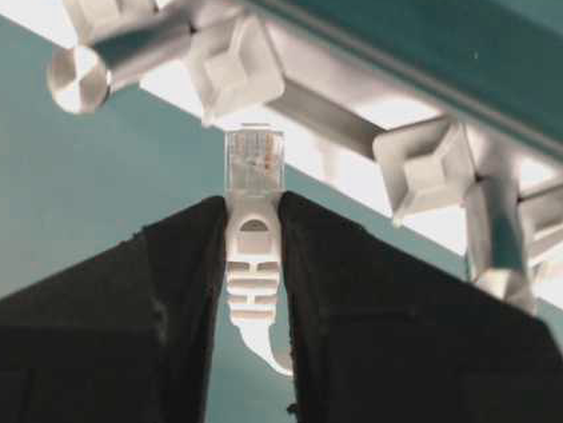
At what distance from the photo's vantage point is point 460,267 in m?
0.230

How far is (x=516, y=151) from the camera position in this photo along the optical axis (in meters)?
0.190

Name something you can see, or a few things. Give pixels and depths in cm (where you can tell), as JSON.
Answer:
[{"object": "pins", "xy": [235, 64], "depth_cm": 18.7}, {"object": "cable", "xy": [254, 243]}]

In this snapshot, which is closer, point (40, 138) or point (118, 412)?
point (118, 412)

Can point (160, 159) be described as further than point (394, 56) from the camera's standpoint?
Yes

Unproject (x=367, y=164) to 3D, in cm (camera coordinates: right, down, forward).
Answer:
(1.9, -1.0, 19.5)

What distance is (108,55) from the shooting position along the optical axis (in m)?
0.151

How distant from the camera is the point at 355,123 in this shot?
0.648ft

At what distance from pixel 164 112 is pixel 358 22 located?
5.7cm

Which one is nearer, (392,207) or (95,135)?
(392,207)

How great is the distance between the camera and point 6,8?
0.669 feet

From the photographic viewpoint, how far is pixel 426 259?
231mm

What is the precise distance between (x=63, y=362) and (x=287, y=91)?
127 millimetres

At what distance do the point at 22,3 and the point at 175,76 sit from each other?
0.041m

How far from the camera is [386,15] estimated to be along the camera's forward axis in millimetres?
215

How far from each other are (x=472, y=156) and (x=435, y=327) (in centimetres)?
10.9

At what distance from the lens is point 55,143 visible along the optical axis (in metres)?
0.242

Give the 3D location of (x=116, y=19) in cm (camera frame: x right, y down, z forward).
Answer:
(-3.6, -4.2, 19.0)
